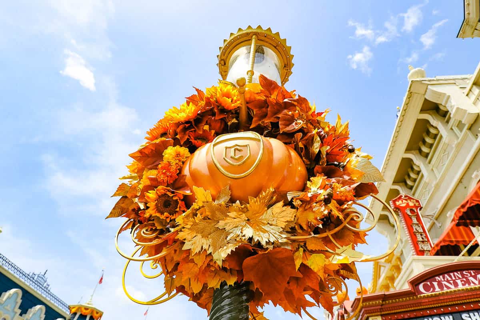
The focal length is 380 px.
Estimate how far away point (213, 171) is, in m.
1.228
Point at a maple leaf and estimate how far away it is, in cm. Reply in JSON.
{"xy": [259, 223], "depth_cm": 112.2}
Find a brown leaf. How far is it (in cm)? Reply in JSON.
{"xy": [270, 271], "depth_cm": 111.7}
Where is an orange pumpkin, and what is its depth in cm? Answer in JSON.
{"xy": [244, 167], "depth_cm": 120.7}
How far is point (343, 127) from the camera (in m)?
1.427
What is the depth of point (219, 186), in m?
1.226
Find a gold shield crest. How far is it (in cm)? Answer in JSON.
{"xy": [237, 153], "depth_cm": 122.5}
